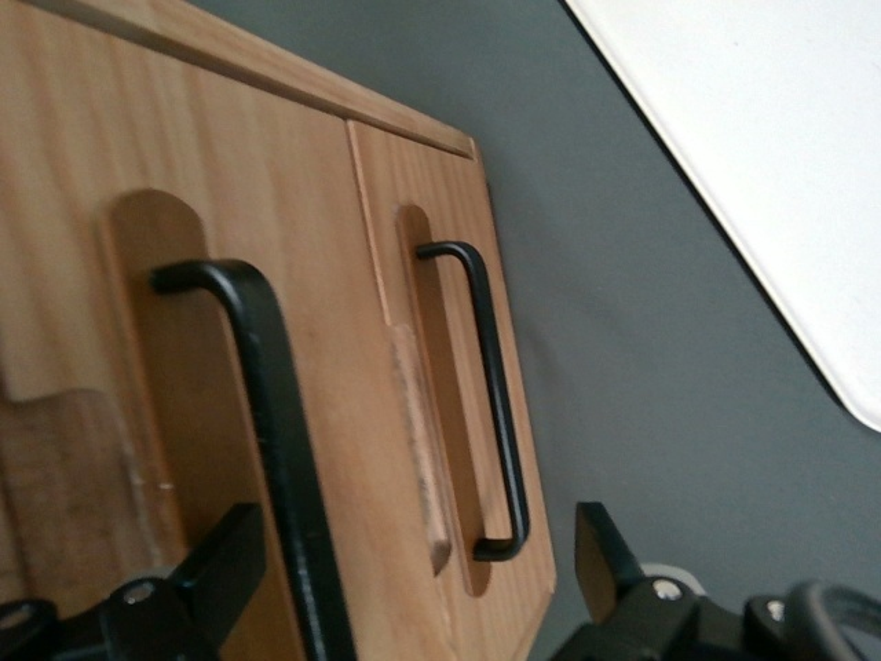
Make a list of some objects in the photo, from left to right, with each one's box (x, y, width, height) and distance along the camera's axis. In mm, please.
- wooden cabinet: [0, 0, 553, 660], 138 mm
- white panel: [567, 0, 314, 431], 300 mm

